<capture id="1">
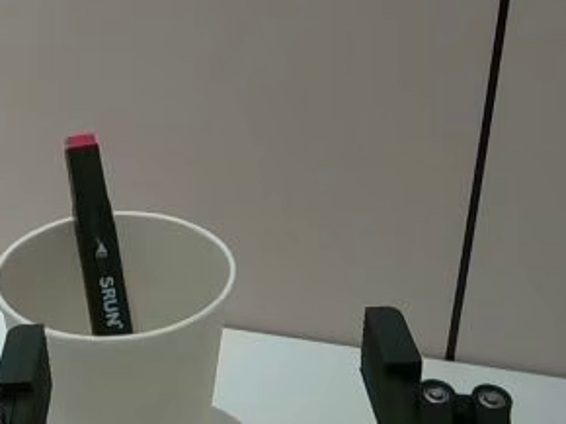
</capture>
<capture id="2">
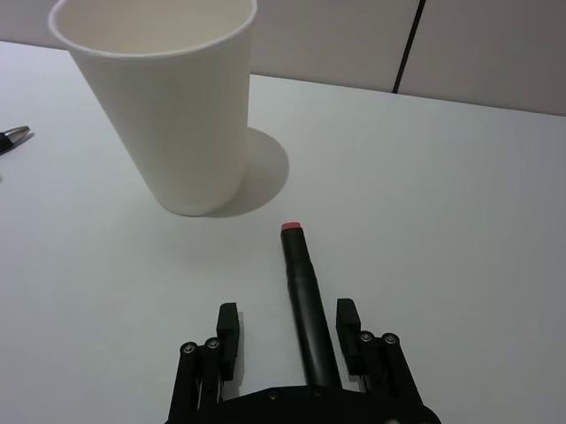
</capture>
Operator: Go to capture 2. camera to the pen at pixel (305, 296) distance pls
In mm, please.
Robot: 183 millimetres
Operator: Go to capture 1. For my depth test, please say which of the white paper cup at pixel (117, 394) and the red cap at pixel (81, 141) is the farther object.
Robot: The red cap
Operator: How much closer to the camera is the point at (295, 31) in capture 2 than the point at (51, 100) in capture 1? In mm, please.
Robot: 102 millimetres
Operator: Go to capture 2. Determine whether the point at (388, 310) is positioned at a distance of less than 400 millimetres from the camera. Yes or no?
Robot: Yes
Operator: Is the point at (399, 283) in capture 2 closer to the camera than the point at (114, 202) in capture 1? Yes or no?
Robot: Yes
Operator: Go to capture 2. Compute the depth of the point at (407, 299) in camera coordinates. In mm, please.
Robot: 204 millimetres
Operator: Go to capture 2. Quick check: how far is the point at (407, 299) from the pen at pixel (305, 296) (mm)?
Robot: 65 millimetres
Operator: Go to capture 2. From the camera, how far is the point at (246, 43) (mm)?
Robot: 167 millimetres
